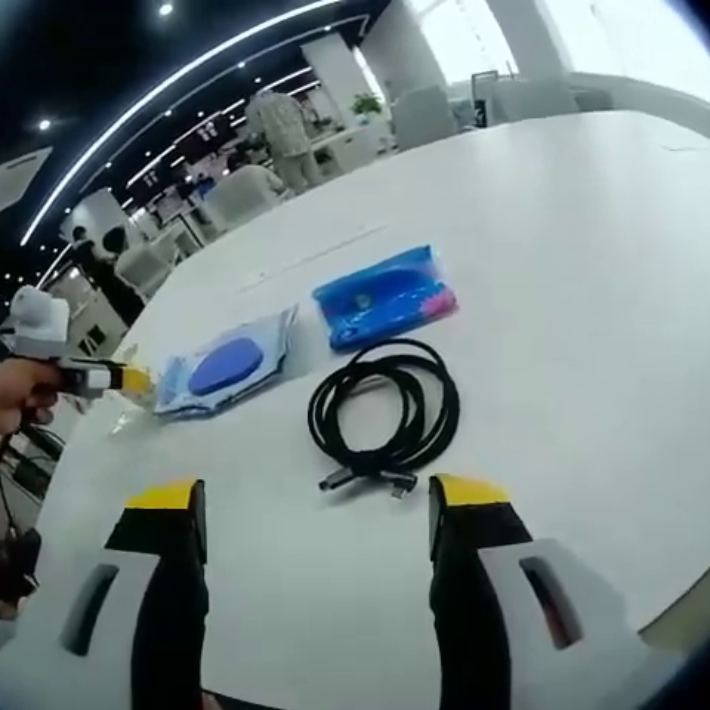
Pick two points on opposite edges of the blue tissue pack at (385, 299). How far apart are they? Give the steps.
Actual size ≈ 12.1 cm
Opposite edges: (327, 323), (438, 278)
Apparent size = √((438 − 327)² + (323 − 278)²) = 120 px
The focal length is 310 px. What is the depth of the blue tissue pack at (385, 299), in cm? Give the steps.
Depth = focal length × actual size / apparent size = 310 × 12.1 / 120 = 31.3 cm
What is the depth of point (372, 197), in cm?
62.1
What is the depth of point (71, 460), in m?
0.43
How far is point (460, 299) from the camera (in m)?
0.28
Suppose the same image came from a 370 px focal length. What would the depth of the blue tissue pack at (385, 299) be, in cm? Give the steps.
Depth = focal length × actual size / apparent size = 370 × 12.1 / 120 = 37.3 cm
